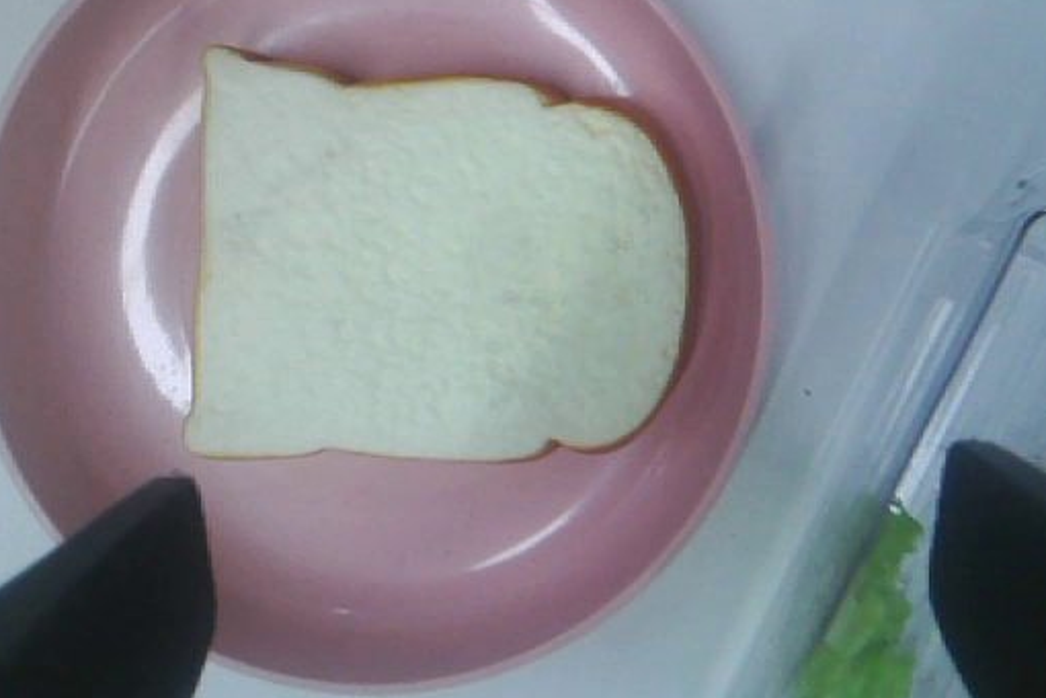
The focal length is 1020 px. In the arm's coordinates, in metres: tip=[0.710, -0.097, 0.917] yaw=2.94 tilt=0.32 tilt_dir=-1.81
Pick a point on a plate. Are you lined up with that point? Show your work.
Plate: at (368, 571)
Going straight down, the gripper lands at: (533, 361)
Error right in the image ≈ -0.045 m
Error up in the image ≈ -0.062 m
Image right, in the arm's axes = (cos(yaw), sin(yaw)) = (cos(2.94), sin(2.94)) = (-0.980, 0.200)
Image up, in the arm's axes = (-sin(yaw), cos(yaw)) = (-0.200, -0.980)
Move = error right · image right + error up · image up = -0.045 · (-0.980, 0.200) + (-0.062) · (-0.200, -0.980) = (0.057, 0.052) m
Goal = tip + move = (0.710, -0.097) + (0.057, 0.052) = (0.767, -0.045) m
Distance to move = √(0.057² + 0.052²) = 0.077 m
Lined up (within 0.02 m)? 0.077 ≥ 0.02, so no
